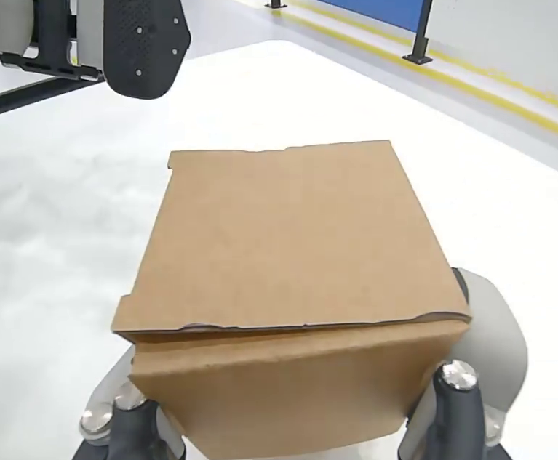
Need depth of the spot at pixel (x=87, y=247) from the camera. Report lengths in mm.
276 millimeters
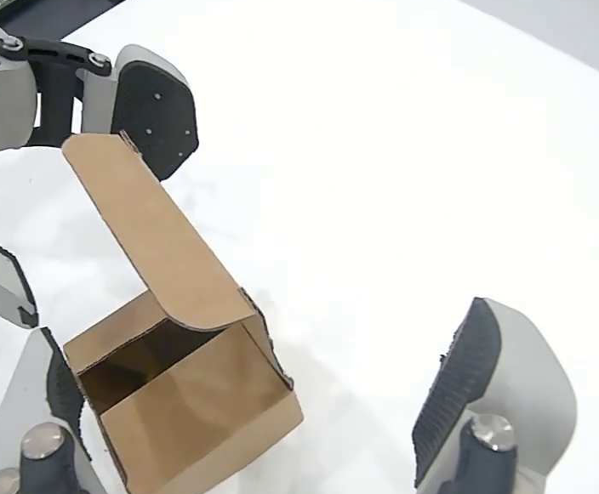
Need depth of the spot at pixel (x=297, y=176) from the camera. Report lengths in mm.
329 millimeters
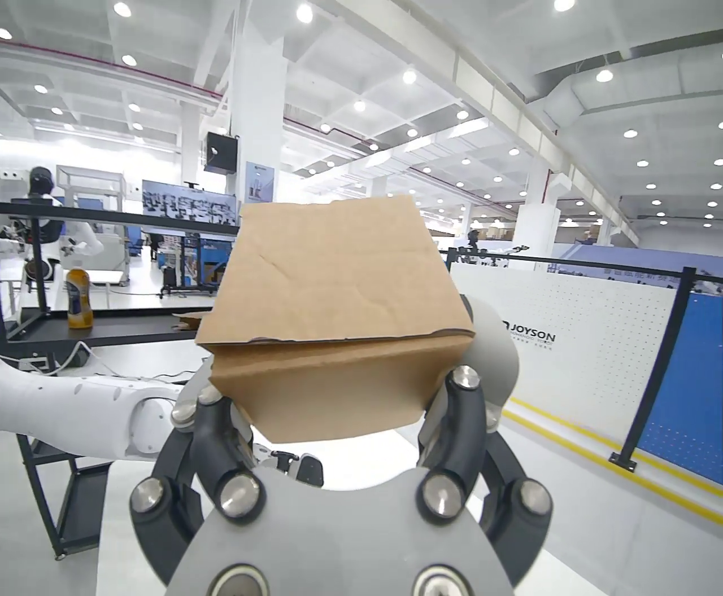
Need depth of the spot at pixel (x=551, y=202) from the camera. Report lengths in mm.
5829 millimeters
